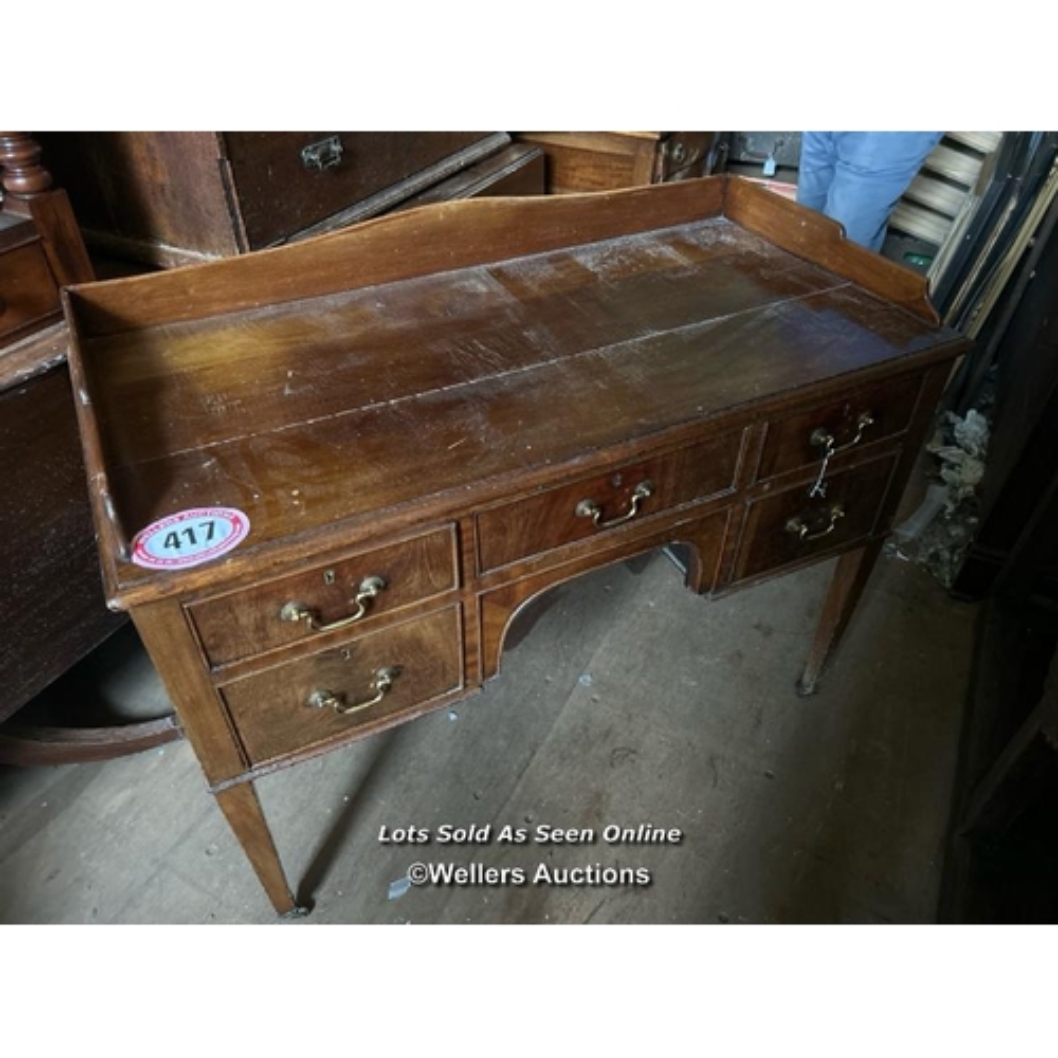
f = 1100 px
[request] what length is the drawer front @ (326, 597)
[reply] approx. 0.27 m
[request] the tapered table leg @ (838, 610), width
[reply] approx. 0.05 m
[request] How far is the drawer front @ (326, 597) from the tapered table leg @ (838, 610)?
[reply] approx. 0.90 m
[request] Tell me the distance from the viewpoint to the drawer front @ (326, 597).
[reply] approx. 1.13 m
